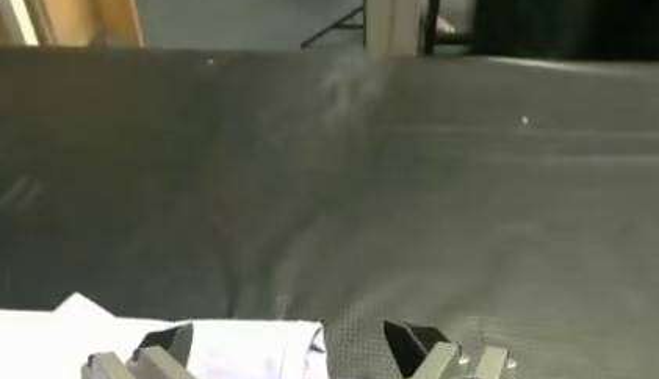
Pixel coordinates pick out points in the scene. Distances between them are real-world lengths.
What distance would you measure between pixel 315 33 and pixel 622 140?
2.26m

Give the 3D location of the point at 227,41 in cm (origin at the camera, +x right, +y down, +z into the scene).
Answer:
(-50.0, -71.9, 249.8)

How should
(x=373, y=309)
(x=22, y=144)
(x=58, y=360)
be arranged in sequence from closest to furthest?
1. (x=58, y=360)
2. (x=373, y=309)
3. (x=22, y=144)

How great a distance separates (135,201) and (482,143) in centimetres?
25.3

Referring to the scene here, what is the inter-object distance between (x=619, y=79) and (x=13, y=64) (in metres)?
0.57

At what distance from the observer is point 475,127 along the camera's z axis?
1.340 ft

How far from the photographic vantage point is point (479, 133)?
0.40m

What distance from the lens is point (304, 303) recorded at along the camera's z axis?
0.28 meters

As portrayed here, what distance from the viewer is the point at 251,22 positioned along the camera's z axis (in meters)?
2.67

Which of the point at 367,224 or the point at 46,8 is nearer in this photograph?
the point at 367,224

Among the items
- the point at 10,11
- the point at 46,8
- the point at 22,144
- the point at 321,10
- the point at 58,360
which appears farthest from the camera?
the point at 321,10

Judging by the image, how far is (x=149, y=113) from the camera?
430 millimetres

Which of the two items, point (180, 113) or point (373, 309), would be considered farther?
point (180, 113)

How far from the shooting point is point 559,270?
0.30 meters

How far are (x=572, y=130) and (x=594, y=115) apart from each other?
0.102 ft

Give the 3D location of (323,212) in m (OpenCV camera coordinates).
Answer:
(-0.005, 0.015, 0.336)

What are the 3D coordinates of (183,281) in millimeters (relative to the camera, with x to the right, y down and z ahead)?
(-85, 53, 289)

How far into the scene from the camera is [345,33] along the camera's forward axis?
2.43m

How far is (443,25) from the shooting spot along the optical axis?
2.43 metres

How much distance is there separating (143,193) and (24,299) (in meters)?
0.11

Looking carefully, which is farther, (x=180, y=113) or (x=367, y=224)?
(x=180, y=113)

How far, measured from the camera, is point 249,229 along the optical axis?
32.2 cm

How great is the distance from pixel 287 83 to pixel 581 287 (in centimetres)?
28.6
